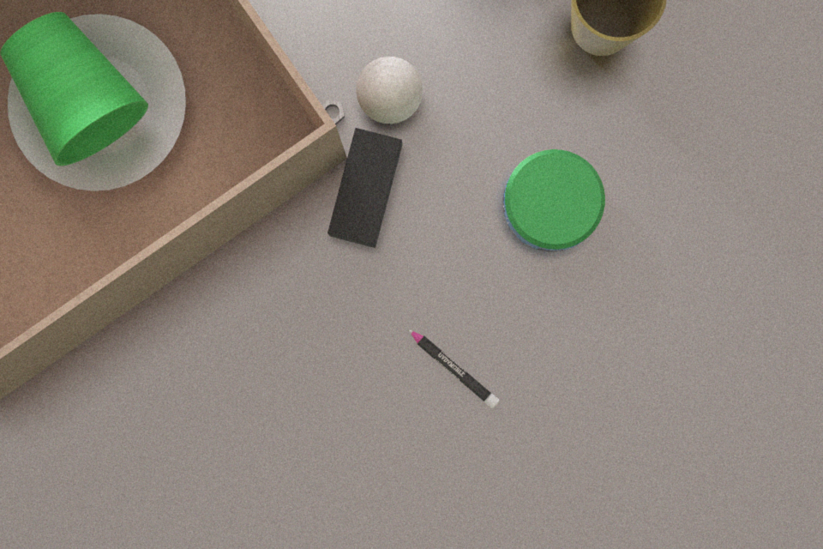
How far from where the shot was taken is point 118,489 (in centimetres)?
119.6

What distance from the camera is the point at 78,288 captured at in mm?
1204

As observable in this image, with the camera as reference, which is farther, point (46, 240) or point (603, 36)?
point (46, 240)

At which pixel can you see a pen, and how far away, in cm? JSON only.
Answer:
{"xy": [455, 370], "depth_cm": 119.1}

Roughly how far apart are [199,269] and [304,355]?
0.118 m

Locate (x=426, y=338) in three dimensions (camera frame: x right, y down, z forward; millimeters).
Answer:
(13, 55, 1196)

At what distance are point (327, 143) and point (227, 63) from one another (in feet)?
0.589

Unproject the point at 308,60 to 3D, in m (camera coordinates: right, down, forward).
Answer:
(-0.090, -0.187, 1.218)

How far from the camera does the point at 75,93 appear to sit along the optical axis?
1122 mm

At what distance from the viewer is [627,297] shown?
1205 millimetres

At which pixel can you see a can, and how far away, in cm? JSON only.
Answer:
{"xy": [554, 200], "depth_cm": 117.5}

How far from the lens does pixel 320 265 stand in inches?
47.53

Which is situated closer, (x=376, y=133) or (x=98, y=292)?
(x=98, y=292)

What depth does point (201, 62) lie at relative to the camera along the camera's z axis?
47.85 inches

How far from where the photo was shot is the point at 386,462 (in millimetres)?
1197

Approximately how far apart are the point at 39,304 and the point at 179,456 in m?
0.178

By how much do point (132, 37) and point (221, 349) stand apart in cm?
27.9

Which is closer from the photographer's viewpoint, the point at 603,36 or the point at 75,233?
the point at 603,36

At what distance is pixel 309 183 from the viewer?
3.954 ft
